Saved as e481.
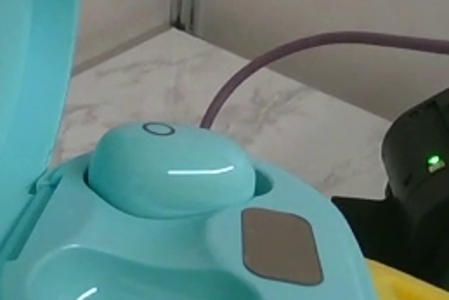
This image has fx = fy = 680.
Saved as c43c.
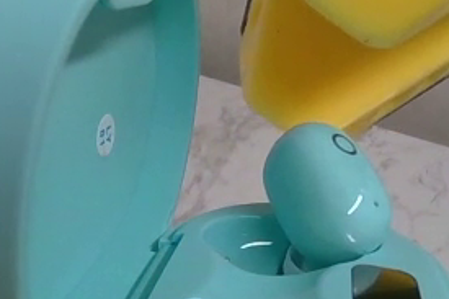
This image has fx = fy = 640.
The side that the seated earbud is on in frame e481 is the left.
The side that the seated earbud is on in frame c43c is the right.
